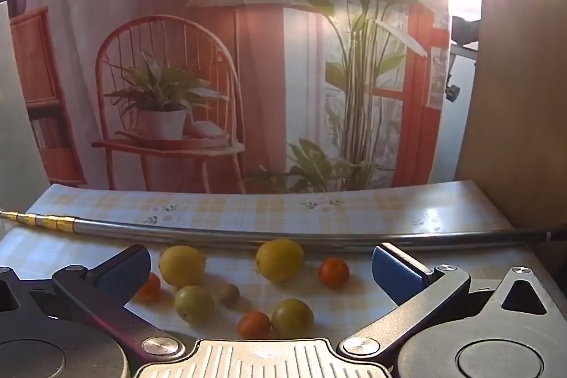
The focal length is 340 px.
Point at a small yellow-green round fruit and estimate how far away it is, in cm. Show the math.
Location: (278, 258)
Opposite edges: (256, 260), (303, 260)
Apparent size = 303 - 256 = 47 px
Physical size ≈ 6.0 cm
Distance = focal length × physical size / apparent size = 340 × 6.0 / 47 = 43.4 cm
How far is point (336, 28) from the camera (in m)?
0.701
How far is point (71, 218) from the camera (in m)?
0.515
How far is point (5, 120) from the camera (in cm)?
103.9
